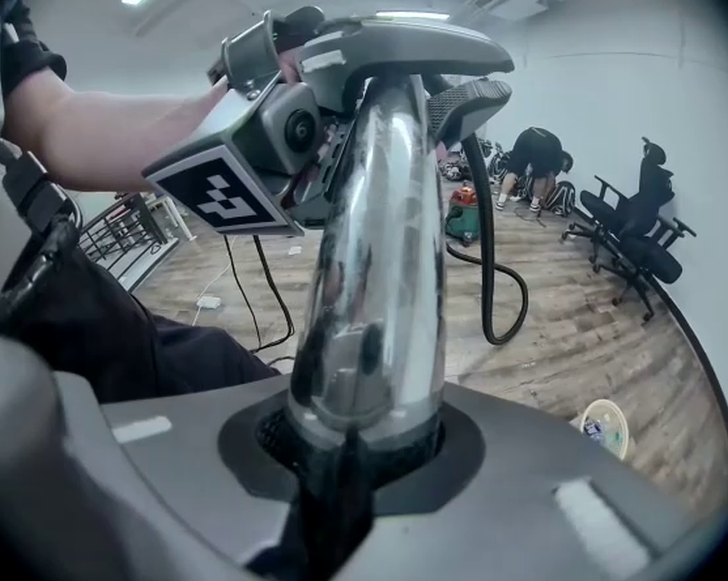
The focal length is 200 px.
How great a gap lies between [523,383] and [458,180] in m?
2.871

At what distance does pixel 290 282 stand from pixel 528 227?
2.289 m

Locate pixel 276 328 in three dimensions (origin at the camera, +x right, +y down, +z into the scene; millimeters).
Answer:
(-521, 233, 1118)

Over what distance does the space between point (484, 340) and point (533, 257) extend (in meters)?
0.980

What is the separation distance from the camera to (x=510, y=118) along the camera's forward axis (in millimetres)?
2260

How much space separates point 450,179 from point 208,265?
11.212 feet

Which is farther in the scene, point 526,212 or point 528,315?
point 526,212

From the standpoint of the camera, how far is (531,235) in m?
1.515

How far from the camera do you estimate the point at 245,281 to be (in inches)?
57.08

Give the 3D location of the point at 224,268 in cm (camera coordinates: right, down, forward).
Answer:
(-131.2, -18.9, 160.8)

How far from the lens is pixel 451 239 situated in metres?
1.572

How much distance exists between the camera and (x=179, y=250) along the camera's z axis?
2034 millimetres

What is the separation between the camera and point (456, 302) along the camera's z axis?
113.5 cm

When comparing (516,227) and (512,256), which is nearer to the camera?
(512,256)

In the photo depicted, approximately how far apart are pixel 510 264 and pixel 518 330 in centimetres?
60.7

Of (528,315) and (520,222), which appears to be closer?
(528,315)

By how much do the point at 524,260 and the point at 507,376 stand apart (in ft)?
3.304

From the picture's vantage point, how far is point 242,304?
1.270 m

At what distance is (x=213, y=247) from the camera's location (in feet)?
6.334

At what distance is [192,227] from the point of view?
2519 millimetres

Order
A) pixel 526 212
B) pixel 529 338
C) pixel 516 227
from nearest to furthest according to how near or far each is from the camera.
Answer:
pixel 529 338 < pixel 516 227 < pixel 526 212

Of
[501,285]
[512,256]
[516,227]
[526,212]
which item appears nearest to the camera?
[501,285]

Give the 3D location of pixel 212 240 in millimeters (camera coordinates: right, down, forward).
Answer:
(-1906, -594, 2054)
